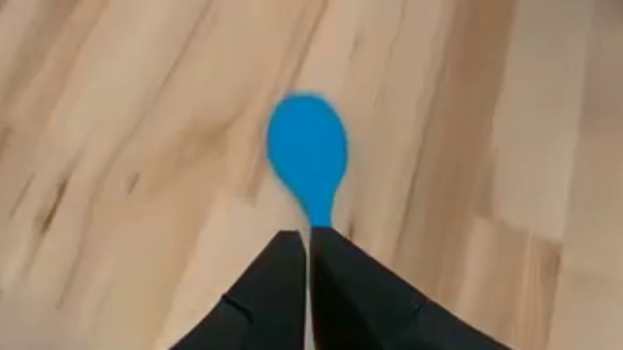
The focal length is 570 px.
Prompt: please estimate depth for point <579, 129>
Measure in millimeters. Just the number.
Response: 328

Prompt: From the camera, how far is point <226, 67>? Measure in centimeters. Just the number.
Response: 33.5

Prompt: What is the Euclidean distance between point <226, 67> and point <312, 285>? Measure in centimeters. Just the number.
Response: 26.1

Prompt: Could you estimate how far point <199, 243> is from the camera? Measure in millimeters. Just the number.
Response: 291

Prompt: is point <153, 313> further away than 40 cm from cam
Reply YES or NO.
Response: NO

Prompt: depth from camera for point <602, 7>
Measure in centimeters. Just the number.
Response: 36.3

